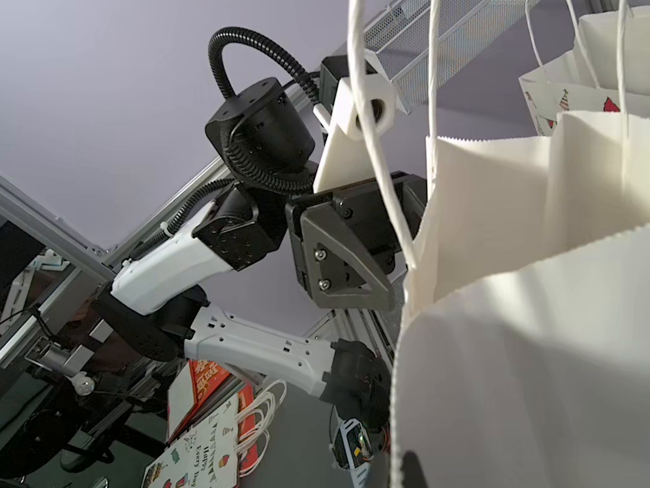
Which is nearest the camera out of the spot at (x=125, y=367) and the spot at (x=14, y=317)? The spot at (x=14, y=317)
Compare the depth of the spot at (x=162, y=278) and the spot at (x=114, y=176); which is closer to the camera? The spot at (x=162, y=278)
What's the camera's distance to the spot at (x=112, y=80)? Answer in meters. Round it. 0.69 m
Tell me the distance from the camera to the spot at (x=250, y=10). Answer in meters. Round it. 0.68 m
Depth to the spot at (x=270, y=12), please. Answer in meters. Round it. 0.68 m
